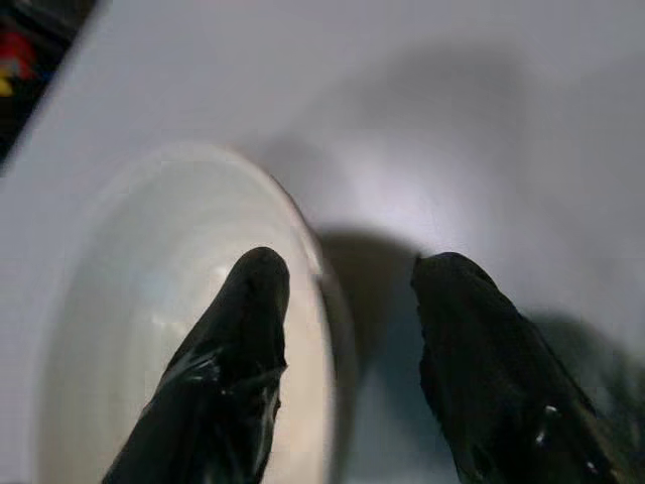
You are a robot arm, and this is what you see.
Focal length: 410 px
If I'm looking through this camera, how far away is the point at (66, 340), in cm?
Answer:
17.0 cm
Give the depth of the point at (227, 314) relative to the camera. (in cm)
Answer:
7.3 cm
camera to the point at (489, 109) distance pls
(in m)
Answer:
0.141 m
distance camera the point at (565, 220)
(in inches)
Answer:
4.7 in
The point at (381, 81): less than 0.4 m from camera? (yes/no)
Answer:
Yes
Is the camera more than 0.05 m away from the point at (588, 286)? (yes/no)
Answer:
Yes
